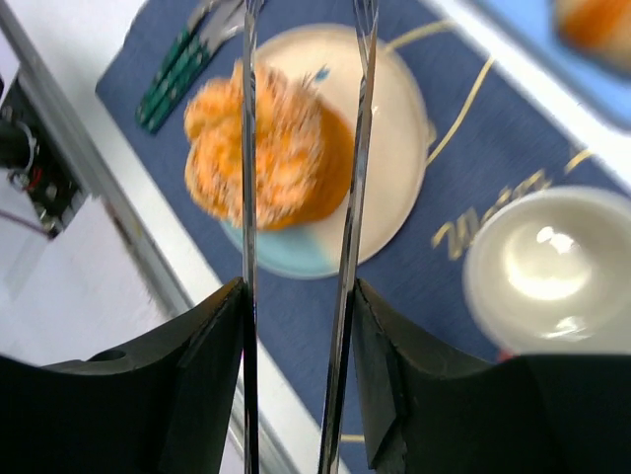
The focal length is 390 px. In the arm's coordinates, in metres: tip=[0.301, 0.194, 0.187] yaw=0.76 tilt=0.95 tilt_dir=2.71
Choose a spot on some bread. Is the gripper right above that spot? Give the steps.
Bread: at (303, 137)
Where the gripper would land: (407, 258)
Offset right in the image ~ -0.049 m
Offset up in the image ~ 0.081 m
Image right, in the arm's axes = (cos(yaw), sin(yaw)) = (cos(0.76), sin(0.76)) = (0.725, 0.689)
Image up, in the arm's axes = (-sin(yaw), cos(yaw)) = (-0.689, 0.725)
Move = offset right * image right + offset up * image up = -0.049 * (0.725, 0.689) + 0.081 * (-0.689, 0.725) = (-0.091, 0.025) m
New position = tip + move = (0.301, 0.194) + (-0.091, 0.025) = (0.210, 0.219) m
Length of the move = sqrt((-0.091)**2 + 0.025**2) = 0.094 m
Lined up (within 0.02 m)? 0.094 >= 0.02, so no
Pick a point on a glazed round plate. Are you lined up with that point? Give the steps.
Glazed round plate: at (318, 51)
Where the gripper would land: (407, 258)
Offset right in the image ~ -0.075 m
Offset up in the image ~ 0.171 m
Image right, in the arm's axes = (cos(yaw), sin(yaw)) = (cos(0.76), sin(0.76)) = (0.725, 0.689)
Image up, in the arm's axes = (-sin(yaw), cos(yaw)) = (-0.689, 0.725)
Move = offset right * image right + offset up * image up = -0.075 * (0.725, 0.689) + 0.171 * (-0.689, 0.725) = (-0.172, 0.072) m
New position = tip + move = (0.301, 0.194) + (-0.172, 0.072) = (0.129, 0.266) m
Length of the move = sqrt((-0.172)**2 + 0.072**2) = 0.186 m
Lined up (within 0.02 m)? 0.186 >= 0.02, so no
